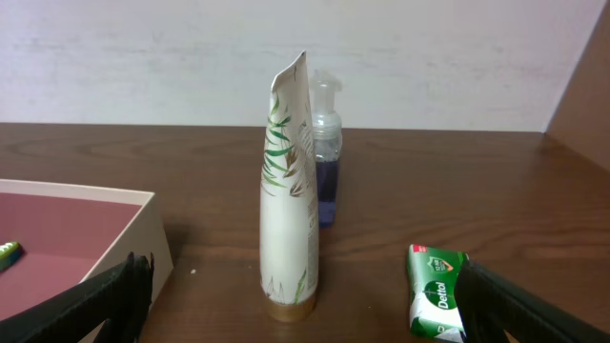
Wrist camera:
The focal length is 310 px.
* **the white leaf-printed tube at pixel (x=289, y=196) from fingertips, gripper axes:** left by 0.9 cm / down by 2.8 cm / forward by 10.4 cm
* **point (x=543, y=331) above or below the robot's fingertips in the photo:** below
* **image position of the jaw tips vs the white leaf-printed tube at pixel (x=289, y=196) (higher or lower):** lower
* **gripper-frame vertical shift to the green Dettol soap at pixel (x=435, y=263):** down by 13.0 cm
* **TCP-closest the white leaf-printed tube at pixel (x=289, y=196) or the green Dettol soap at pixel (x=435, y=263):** the white leaf-printed tube
